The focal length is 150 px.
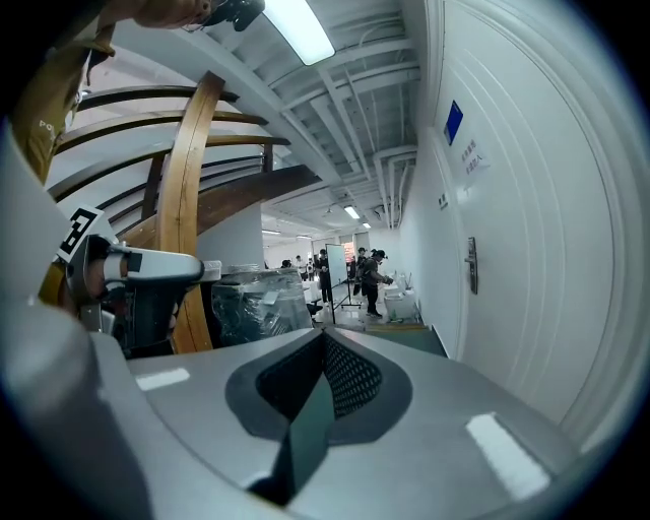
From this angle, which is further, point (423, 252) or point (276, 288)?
point (423, 252)

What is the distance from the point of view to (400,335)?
1.94m

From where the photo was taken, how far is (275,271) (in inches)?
44.23

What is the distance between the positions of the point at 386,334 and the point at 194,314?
233.5 cm

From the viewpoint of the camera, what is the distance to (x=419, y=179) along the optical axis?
5.210 ft

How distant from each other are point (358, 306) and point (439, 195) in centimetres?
336.9

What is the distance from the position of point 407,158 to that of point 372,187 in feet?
4.68

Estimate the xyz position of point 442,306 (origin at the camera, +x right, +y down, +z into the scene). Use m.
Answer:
(1.216, 0.514, 1.344)

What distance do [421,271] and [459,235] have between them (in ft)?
5.66

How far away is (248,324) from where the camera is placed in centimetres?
92.3

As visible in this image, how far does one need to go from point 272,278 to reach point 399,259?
173.61 inches

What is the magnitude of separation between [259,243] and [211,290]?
1800mm

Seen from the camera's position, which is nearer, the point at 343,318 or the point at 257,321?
the point at 257,321

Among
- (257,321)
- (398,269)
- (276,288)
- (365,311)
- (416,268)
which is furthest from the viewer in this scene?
(398,269)

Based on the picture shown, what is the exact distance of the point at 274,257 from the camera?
16.444 feet

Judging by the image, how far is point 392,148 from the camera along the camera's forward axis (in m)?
1.41

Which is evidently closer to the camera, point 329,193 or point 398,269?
point 329,193

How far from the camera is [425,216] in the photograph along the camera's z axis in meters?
1.73

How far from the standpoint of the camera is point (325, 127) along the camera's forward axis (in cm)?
142.7

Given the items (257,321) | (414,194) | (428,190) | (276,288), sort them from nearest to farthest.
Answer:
(257,321)
(276,288)
(428,190)
(414,194)

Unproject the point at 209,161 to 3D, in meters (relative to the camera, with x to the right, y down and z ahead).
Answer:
(-1.734, -1.423, 1.760)

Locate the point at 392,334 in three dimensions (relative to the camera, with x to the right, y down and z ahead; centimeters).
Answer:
(99.0, 115.2, 204.0)

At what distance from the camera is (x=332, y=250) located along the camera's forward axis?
311.8cm
